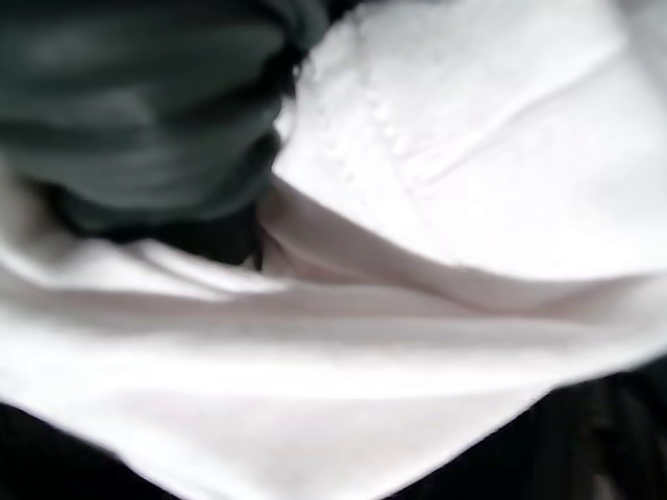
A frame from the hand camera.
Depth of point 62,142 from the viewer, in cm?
6.8

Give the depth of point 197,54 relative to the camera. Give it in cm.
6.3

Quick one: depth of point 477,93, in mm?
78

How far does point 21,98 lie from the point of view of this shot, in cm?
6.3

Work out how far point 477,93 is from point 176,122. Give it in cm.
6.9

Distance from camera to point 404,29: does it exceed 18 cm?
No

